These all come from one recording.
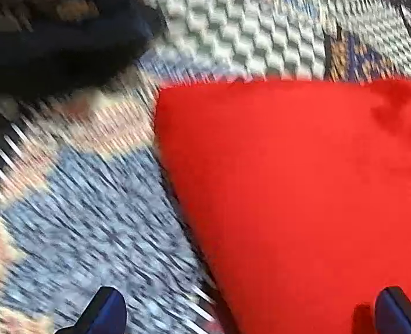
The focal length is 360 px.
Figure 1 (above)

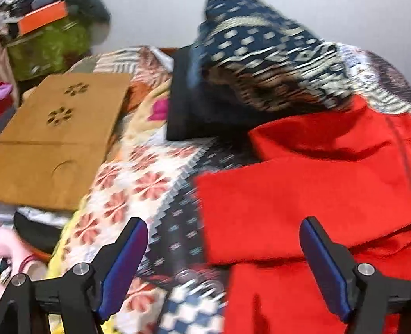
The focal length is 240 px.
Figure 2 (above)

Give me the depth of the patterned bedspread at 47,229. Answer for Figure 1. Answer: Around 18.1 cm.
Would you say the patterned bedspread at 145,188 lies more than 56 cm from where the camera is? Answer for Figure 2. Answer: No.
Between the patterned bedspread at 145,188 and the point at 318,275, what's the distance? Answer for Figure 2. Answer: Around 21.6 cm.
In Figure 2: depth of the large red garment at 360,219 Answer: Around 22.6 cm.
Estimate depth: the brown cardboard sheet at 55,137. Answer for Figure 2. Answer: Around 47.2 cm.
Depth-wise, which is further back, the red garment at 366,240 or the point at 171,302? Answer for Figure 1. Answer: The point at 171,302.
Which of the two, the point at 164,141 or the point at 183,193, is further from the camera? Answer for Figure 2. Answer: The point at 164,141.
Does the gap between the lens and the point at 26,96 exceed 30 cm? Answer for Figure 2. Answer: Yes.
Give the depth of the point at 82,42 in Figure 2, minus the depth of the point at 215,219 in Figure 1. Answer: 104.8 cm.
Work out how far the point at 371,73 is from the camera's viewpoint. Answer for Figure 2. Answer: Around 57.6 cm.
